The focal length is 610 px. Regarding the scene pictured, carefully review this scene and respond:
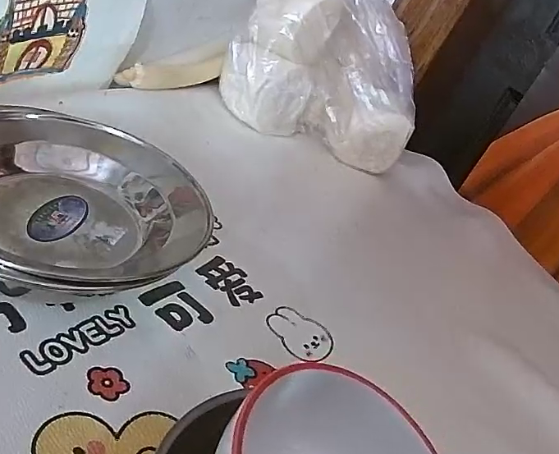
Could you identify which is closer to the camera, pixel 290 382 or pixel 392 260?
pixel 290 382

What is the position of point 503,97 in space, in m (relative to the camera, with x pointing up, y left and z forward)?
(0.214, -0.342, 0.898)

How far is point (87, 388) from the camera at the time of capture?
243 millimetres

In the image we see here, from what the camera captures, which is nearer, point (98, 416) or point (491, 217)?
point (98, 416)

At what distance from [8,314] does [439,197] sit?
0.517 m

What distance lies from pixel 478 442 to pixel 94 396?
9.18 inches

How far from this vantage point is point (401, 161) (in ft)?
2.254

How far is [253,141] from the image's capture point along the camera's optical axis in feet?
1.798

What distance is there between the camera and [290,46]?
53.3 centimetres

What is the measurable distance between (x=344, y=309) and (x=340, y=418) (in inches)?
8.34

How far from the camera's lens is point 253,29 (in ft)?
1.746

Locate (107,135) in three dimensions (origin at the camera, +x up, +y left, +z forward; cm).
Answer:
(6.0, 10.5, 36.8)

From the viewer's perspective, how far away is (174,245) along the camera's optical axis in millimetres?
306

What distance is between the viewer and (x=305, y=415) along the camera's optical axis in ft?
0.581

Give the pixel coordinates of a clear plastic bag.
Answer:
[324, 71]

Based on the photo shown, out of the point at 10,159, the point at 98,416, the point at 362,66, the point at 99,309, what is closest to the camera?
the point at 98,416

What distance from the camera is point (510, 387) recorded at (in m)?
0.412

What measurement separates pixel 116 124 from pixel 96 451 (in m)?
0.287
